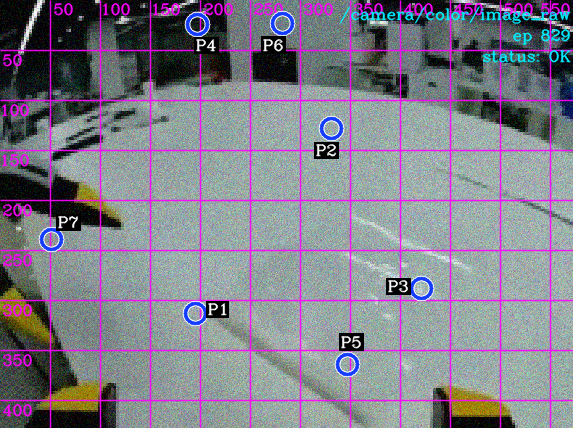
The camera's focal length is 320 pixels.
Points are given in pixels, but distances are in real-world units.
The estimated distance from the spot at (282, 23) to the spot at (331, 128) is 81.2 inches.
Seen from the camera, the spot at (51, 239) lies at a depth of 14.0 inches.
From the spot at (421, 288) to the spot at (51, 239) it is 18.3 inches.
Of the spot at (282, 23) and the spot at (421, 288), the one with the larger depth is the spot at (282, 23).
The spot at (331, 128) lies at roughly 27.9 inches from the camera.
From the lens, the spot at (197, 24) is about 179.9 inches away.
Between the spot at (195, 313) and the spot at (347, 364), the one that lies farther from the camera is the spot at (195, 313).
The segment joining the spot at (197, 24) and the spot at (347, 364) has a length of 225.3 inches.
